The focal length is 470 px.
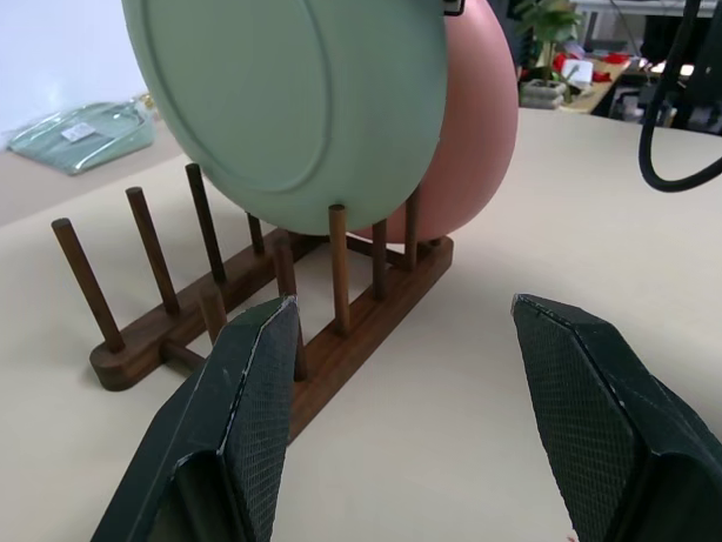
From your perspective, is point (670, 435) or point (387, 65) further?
point (387, 65)

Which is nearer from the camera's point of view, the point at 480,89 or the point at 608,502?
the point at 608,502

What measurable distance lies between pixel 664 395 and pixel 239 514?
61 mm

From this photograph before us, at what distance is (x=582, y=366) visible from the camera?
0.235 feet

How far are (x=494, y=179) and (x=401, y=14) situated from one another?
0.419 ft

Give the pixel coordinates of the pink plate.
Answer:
(475,118)

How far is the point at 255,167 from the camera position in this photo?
241 millimetres

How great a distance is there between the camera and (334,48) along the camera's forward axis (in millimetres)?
177

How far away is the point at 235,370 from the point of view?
7.0 cm

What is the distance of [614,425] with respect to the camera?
0.063 metres

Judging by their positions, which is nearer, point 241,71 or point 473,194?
point 241,71

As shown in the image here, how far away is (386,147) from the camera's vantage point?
194 millimetres

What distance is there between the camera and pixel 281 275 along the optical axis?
20.5 cm

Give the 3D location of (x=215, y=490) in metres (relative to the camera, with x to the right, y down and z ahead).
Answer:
(-0.019, 0.029, 0.061)

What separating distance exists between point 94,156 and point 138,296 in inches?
11.36

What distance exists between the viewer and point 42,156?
520 millimetres

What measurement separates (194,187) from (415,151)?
13.7 cm

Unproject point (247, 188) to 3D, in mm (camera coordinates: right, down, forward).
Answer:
(-62, -45, 255)
